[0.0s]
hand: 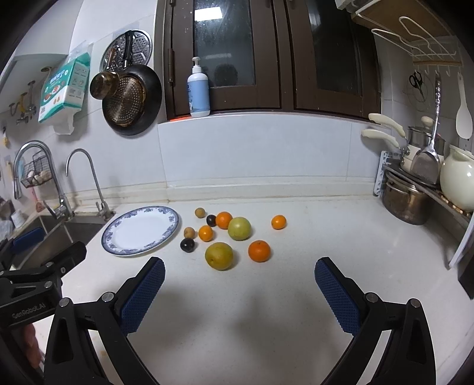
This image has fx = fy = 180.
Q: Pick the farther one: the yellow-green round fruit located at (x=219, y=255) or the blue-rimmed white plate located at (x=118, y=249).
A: blue-rimmed white plate
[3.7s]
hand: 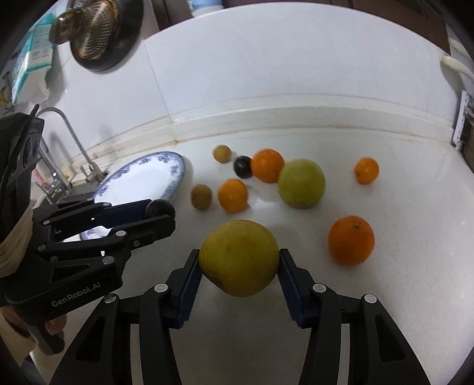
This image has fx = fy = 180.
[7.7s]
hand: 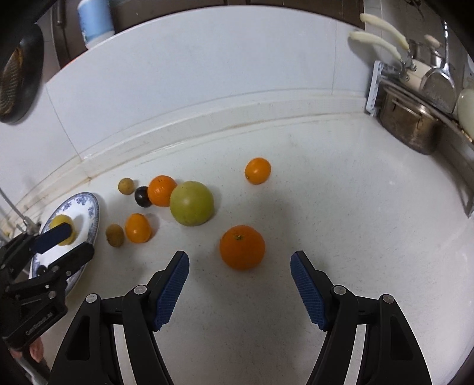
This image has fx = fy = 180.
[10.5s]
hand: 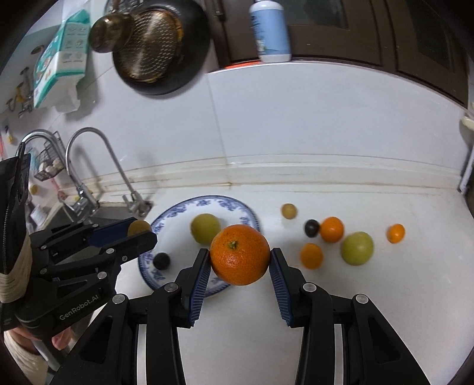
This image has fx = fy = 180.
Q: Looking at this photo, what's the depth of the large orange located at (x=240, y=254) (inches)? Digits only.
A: 4.1
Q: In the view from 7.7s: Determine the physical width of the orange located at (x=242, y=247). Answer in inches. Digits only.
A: 1.6
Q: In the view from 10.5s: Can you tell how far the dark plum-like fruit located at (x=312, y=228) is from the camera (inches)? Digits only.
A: 10.2
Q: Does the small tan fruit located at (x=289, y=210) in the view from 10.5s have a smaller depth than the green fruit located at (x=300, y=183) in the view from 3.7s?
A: no
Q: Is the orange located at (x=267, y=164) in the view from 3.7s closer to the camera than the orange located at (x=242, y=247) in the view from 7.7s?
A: no
